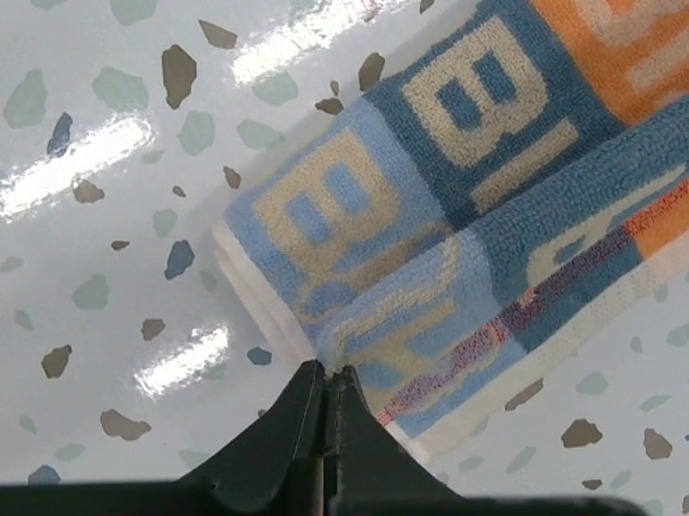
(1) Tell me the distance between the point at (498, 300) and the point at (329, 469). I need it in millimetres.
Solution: 87
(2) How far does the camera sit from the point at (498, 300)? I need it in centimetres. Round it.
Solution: 15
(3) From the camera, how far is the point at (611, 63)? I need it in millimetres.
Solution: 178
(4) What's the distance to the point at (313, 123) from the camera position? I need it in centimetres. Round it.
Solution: 20
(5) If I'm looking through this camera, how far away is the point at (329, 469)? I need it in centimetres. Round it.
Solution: 8
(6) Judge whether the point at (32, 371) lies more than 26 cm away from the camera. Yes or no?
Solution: No
